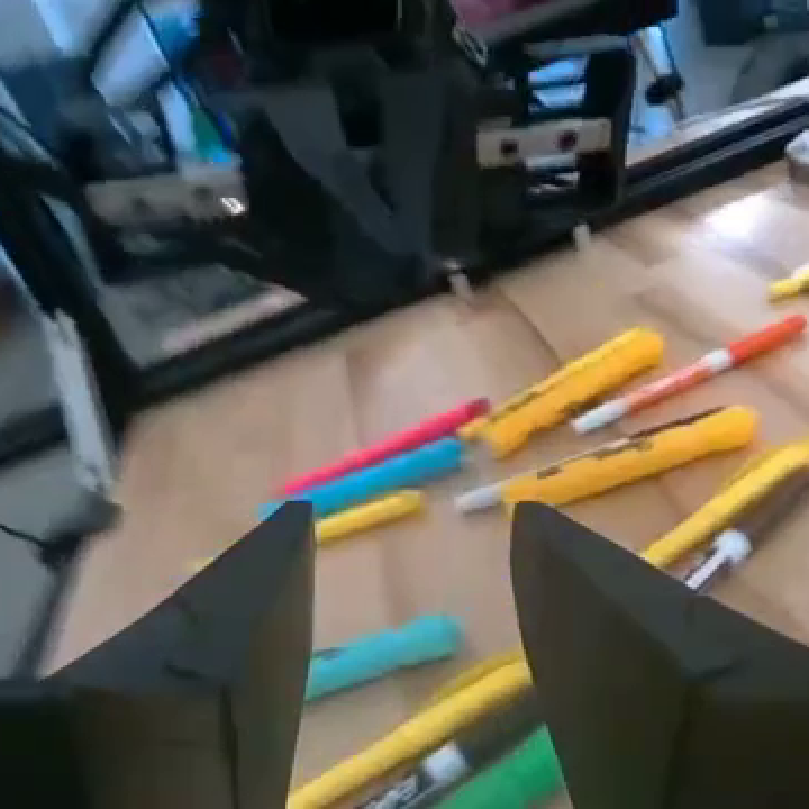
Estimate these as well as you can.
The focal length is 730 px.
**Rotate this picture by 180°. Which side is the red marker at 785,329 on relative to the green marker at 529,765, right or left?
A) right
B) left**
B

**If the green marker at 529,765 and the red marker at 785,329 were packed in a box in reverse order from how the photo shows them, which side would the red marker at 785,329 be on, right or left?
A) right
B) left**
B

